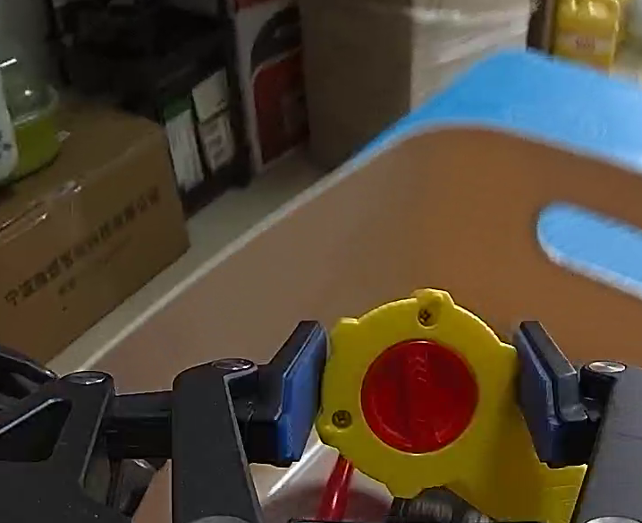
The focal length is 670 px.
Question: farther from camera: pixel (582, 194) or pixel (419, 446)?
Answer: Pixel (582, 194).

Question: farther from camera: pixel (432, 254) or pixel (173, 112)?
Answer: Pixel (173, 112).

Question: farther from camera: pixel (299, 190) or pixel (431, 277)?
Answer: Pixel (299, 190).

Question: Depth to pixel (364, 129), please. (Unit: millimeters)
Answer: About 1135 mm.

